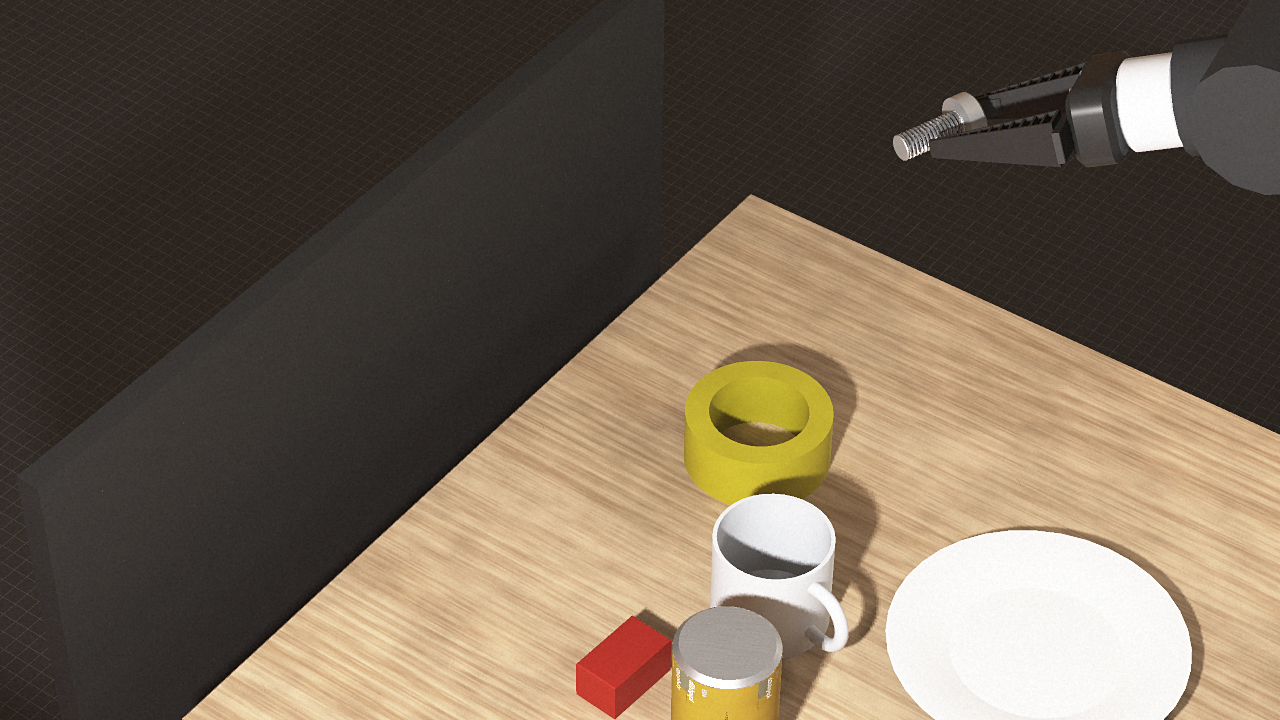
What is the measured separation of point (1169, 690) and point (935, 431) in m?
0.311

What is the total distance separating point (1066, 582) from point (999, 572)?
1.94 inches

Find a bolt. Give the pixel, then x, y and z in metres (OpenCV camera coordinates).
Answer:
(951,122), at (0.220, -0.168, 2.142)

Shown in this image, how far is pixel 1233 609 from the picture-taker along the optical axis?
86.82 inches

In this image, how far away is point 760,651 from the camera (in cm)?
202.5

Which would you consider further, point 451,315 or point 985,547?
point 451,315

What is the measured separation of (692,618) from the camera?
6.713 ft

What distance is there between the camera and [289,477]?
230.7cm

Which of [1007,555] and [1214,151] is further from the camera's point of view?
[1007,555]

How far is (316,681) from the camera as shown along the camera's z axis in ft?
7.044

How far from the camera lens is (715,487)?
7.466ft

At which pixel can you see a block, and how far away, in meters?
[623, 667], 2.115 meters

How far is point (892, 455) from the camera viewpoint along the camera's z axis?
7.610 feet

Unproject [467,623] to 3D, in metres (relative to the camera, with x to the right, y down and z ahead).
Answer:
(-0.125, 0.191, 2.189)

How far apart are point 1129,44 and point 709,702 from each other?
7.944ft

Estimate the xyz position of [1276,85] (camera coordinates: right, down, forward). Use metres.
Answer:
(0.416, -0.179, 1.979)

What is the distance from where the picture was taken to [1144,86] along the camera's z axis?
205.3 centimetres

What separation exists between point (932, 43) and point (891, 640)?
7.228 ft

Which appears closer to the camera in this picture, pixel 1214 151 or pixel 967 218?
pixel 1214 151
